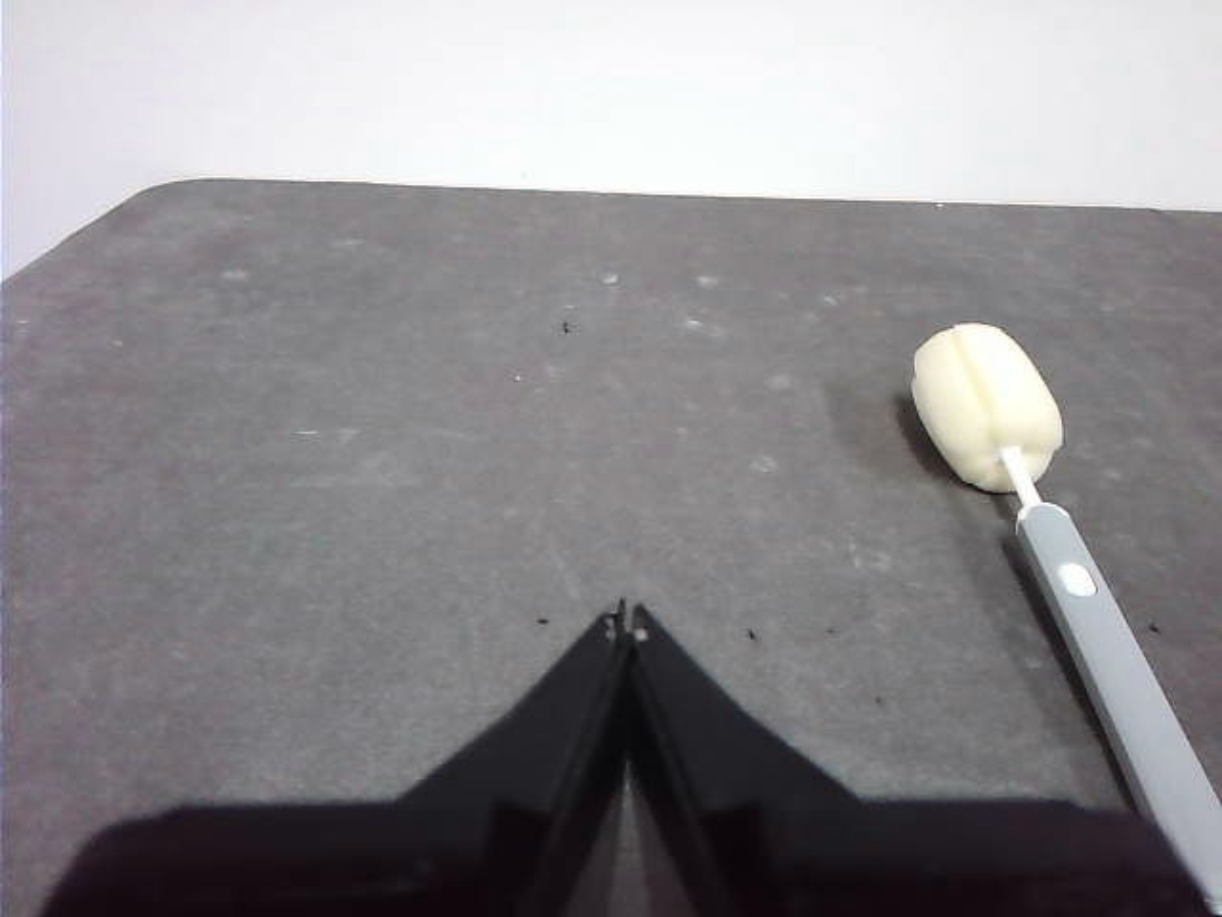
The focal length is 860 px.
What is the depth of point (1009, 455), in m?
0.36
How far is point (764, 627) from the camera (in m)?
0.30
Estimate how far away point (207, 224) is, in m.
0.62
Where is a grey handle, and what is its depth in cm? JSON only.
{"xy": [1159, 765], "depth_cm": 24.4}
